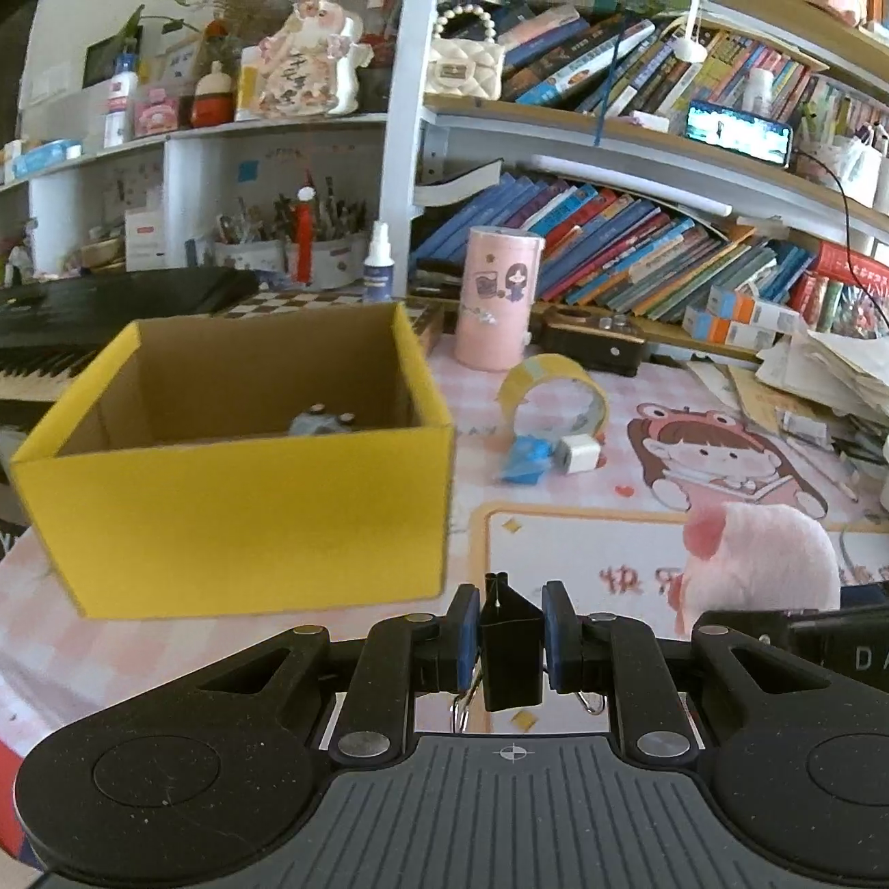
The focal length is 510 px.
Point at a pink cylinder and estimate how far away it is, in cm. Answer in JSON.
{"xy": [503, 257], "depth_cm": 51.4}
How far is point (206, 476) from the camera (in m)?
0.201
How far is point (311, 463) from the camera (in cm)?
21.7
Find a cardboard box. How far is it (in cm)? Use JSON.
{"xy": [169, 495], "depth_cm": 19.9}
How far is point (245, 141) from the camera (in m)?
0.736
